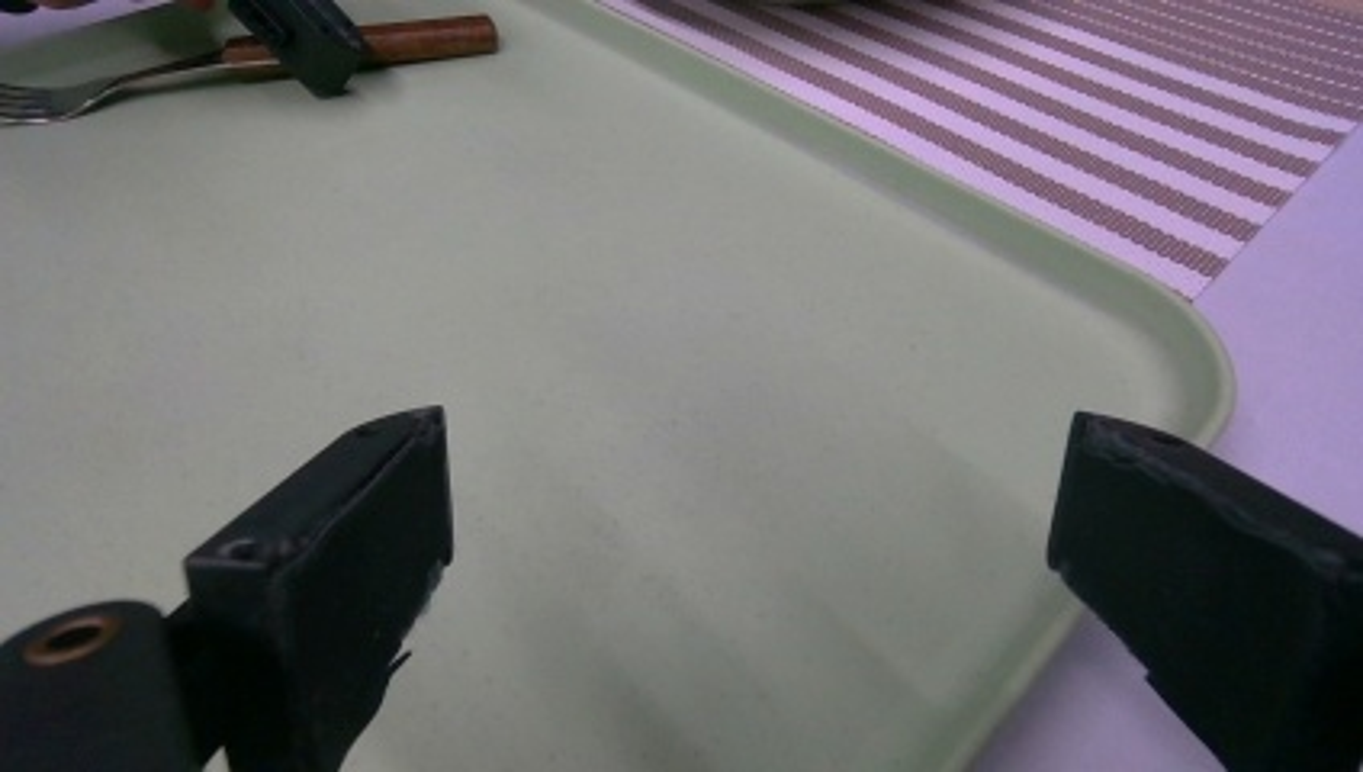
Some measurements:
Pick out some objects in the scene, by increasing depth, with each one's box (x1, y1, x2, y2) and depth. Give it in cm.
1. green tray: [0, 0, 1231, 772]; 16.2 cm
2. striped placemat: [601, 0, 1363, 296]; 23.5 cm

